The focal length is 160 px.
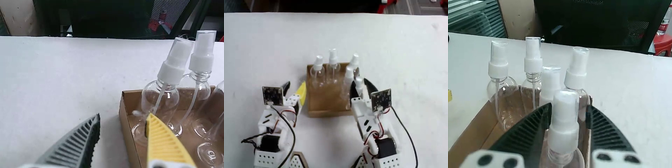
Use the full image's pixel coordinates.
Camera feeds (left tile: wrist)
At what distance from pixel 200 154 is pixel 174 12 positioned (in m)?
0.51

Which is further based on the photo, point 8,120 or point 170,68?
point 8,120

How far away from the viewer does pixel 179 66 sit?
14.3cm

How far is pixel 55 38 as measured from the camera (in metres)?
0.44

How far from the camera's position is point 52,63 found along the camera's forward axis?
14.07 inches

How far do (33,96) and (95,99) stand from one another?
113 mm

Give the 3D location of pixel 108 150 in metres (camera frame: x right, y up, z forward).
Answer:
(-0.005, -0.095, 0.226)

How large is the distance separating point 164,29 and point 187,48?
0.54 m

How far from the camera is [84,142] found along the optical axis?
93mm

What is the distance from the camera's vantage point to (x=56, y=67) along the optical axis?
0.35 meters

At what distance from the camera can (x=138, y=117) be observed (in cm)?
25.6

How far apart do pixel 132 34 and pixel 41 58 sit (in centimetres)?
39.2

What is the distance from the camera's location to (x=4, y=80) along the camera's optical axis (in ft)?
1.01

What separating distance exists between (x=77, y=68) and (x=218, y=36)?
226.5cm

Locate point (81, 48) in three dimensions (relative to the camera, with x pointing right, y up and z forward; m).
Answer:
(-0.081, 0.093, 0.412)

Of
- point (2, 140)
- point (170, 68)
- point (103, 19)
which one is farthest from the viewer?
point (103, 19)

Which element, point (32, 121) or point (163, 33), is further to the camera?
point (163, 33)

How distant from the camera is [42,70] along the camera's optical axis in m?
0.34

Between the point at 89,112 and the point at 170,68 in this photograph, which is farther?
the point at 89,112

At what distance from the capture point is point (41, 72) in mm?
332

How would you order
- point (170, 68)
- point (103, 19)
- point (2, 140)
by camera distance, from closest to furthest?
point (170, 68), point (2, 140), point (103, 19)

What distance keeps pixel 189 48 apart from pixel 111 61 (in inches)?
9.84

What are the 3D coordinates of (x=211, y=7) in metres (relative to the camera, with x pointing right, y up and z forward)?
(1.114, 0.863, 1.771)
